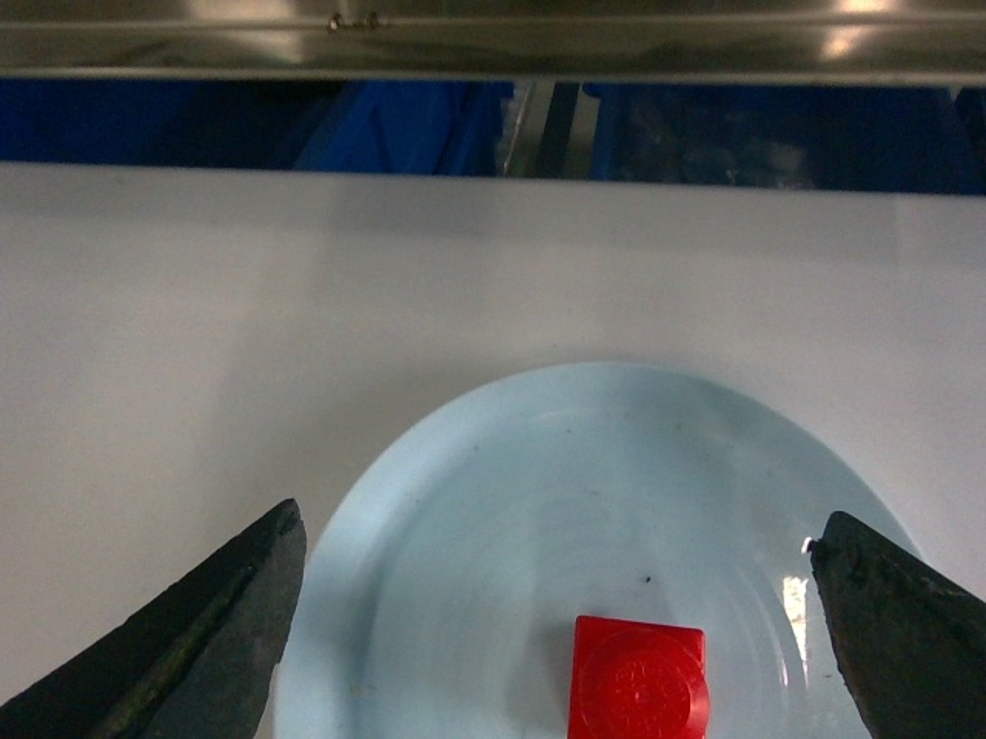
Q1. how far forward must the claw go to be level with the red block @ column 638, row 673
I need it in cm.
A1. About 1.9 centimeters.

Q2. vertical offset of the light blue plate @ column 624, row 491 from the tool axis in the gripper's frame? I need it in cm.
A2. Down 5.9 centimeters.

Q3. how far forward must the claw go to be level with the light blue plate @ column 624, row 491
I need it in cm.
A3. About 7.7 centimeters.

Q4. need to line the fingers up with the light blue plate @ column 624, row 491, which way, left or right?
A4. Right.

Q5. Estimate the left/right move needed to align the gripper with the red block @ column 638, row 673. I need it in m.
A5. Right 0.024 meters.

